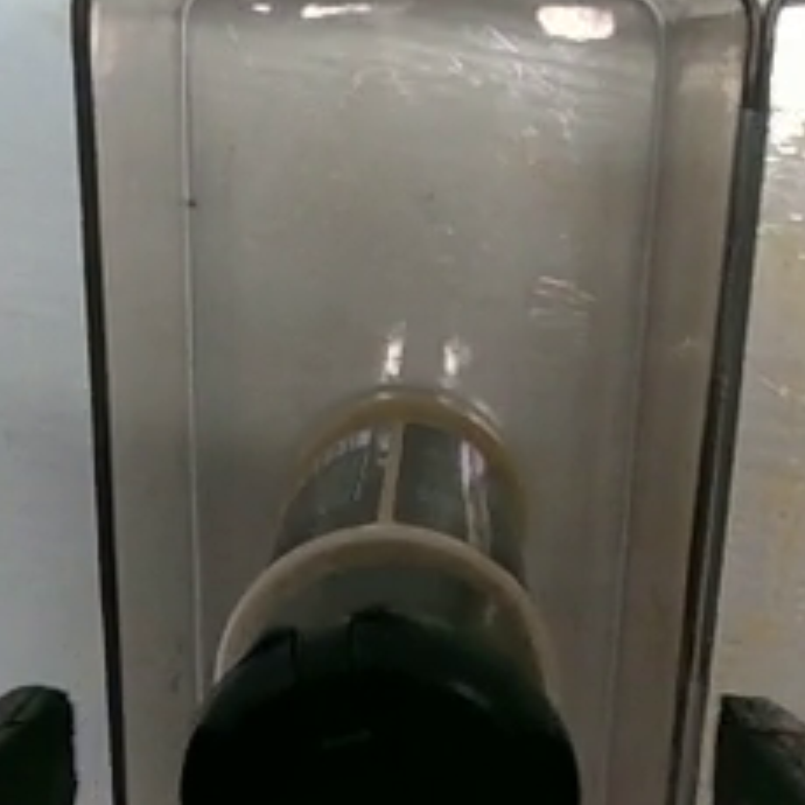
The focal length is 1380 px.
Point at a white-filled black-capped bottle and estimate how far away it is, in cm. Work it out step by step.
Pixel: (379, 768)
Edges: (197, 722), (548, 653)
Size in the image = sqrt((548 - 197)**2 + (722 - 653)**2) = 358 px
Physical size ~ 3.7 cm
Distance = focal length * physical size / size in the image = 1380 * 3.7 / 358 = 14.3 cm
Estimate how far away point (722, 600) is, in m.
0.244
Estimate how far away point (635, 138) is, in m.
0.218
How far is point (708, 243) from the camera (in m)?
0.223
